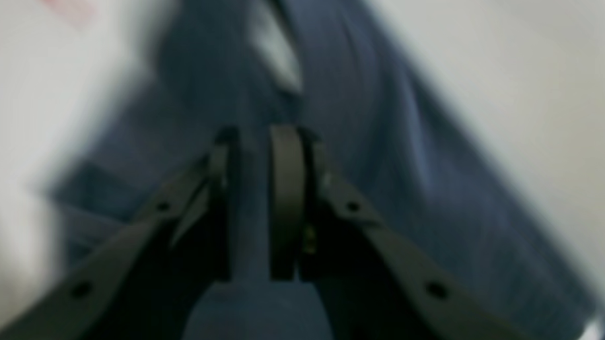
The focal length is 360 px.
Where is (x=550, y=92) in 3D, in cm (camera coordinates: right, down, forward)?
(9.3, -2.9, 14.6)

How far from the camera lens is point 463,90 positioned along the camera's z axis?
0.15 metres

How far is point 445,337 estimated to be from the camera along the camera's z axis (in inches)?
2.09

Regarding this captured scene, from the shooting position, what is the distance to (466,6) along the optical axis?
0.15 m

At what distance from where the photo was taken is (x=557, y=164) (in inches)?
5.84

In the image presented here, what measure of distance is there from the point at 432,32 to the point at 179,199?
124mm

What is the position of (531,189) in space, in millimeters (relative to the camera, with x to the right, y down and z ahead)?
(87, 8, 147)

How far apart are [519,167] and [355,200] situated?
0.09 meters

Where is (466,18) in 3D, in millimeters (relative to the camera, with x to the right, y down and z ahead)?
(65, -61, 151)

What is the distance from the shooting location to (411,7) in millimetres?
154

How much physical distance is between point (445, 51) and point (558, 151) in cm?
5.7

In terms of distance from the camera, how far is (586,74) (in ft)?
0.46

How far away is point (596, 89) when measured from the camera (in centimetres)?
14.1

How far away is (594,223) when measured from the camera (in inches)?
5.78

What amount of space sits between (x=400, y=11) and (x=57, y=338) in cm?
15.7

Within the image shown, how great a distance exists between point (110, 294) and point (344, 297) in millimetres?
51

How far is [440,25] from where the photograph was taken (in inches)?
6.07
